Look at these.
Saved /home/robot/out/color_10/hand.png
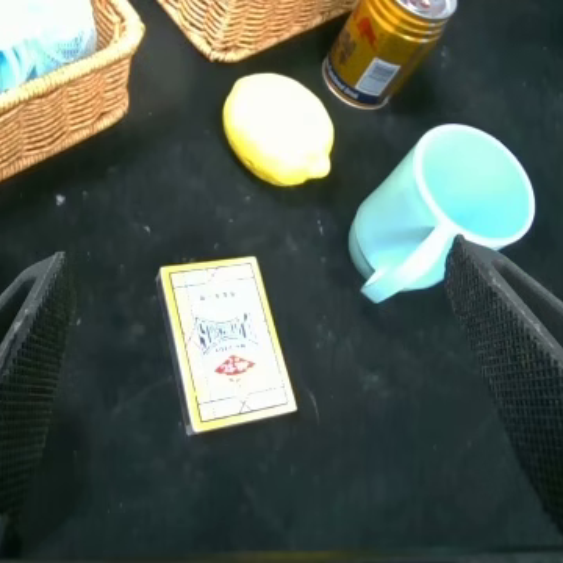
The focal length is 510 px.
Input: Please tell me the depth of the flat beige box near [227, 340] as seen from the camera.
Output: The camera is 0.292m from the flat beige box near [227, 340].
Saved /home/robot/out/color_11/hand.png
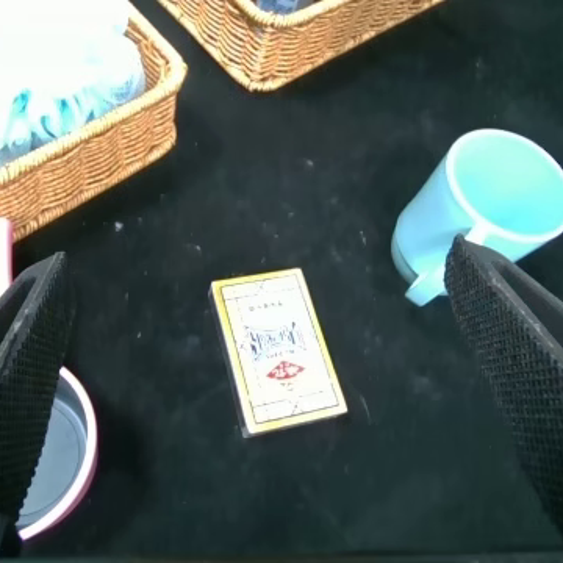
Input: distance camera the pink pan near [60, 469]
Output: It's 0.279m away.
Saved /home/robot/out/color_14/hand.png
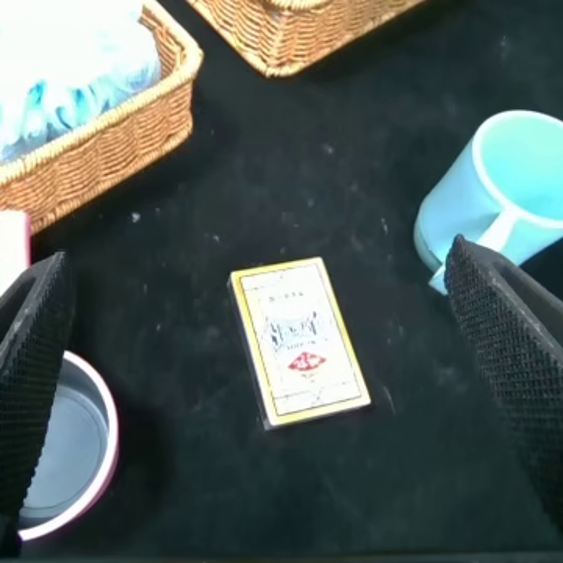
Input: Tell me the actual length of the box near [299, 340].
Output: It measures roughly 0.097m.
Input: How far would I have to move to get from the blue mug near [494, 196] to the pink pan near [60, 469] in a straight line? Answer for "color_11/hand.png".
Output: 0.321m
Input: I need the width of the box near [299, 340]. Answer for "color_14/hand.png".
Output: 0.062m
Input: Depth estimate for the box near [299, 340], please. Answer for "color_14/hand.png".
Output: It's about 0.304m away.
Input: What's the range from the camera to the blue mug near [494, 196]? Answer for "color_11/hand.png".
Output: Its depth is about 0.334m.
